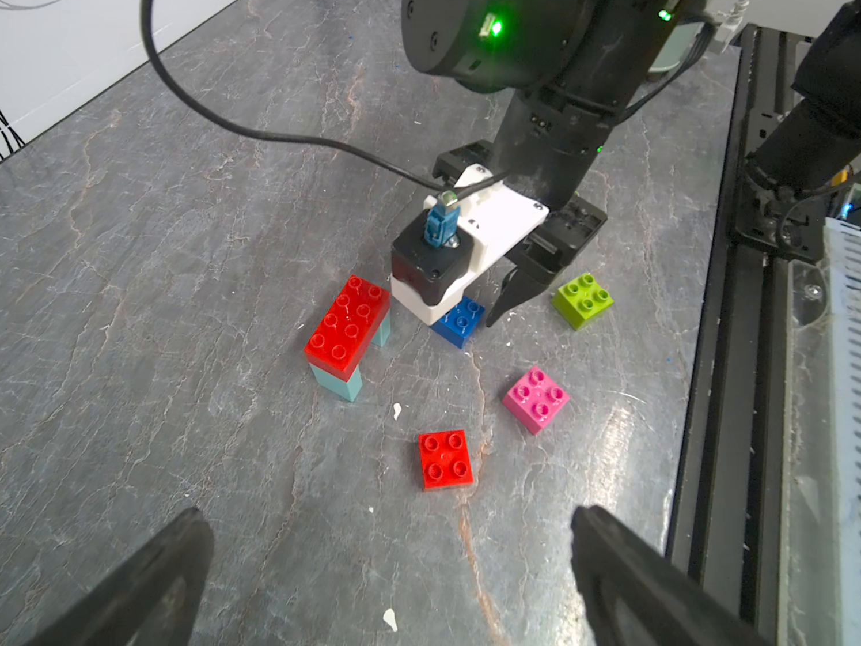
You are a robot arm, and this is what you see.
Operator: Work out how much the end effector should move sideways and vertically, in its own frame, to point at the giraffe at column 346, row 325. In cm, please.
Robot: Left 2.9 centimeters, down 4.3 centimeters.
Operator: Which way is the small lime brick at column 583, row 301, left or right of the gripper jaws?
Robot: Right.
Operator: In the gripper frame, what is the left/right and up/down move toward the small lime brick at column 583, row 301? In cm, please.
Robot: Right 15.3 centimeters, down 4.9 centimeters.
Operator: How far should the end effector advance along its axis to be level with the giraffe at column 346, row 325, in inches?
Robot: 6.5 inches.
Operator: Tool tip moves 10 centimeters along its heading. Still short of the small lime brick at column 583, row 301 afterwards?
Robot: Yes.
